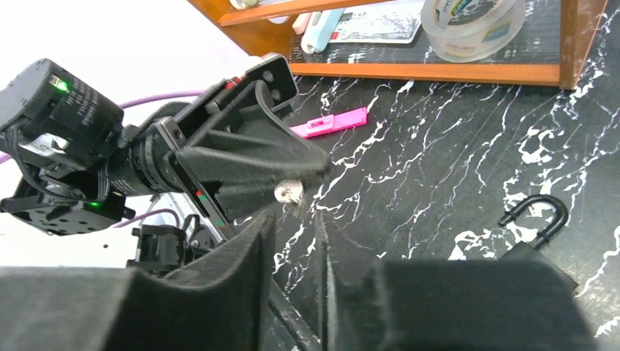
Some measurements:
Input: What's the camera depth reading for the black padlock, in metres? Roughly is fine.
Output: 0.29 meters
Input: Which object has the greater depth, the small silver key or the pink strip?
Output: The pink strip
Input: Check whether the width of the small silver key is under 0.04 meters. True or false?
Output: True
